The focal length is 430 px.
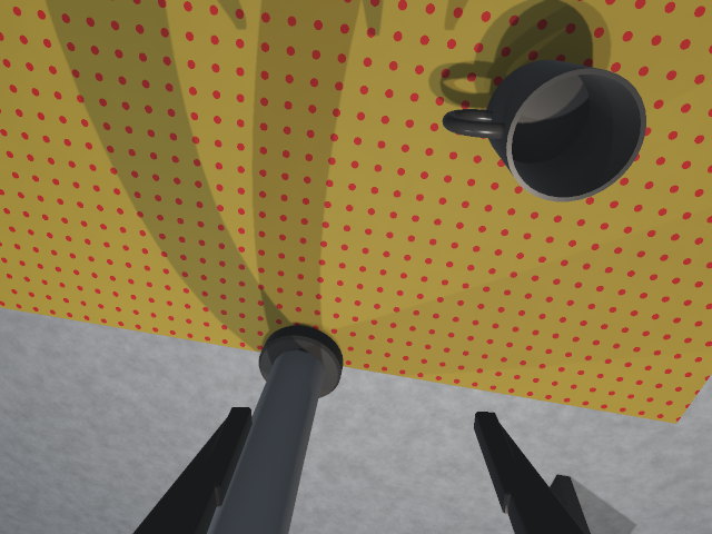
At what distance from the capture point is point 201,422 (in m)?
1.77

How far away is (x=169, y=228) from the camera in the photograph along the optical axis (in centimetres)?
41.5

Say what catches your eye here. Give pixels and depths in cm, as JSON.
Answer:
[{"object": "mug", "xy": [560, 128], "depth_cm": 33.0}]

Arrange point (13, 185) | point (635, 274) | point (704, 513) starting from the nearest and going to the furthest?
1. point (635, 274)
2. point (13, 185)
3. point (704, 513)

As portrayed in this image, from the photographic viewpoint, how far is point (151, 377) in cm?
167.7

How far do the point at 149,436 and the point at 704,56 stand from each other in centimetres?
211.2

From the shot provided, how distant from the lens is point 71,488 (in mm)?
2113

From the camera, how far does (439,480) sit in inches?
70.01

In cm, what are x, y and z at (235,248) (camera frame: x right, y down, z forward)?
(-11.7, -1.8, 41.8)

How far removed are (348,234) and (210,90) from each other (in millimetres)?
166

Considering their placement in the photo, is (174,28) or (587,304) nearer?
(174,28)

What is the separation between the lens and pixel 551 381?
452 mm

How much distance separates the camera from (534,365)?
44.5 centimetres

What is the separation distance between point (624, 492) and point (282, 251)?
6.324 feet

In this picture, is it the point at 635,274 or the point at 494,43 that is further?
the point at 635,274

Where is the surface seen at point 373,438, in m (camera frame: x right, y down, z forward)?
(0.068, 0.681, 1.704)

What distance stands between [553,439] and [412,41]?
5.471 ft

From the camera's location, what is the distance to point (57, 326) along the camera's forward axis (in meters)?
1.60
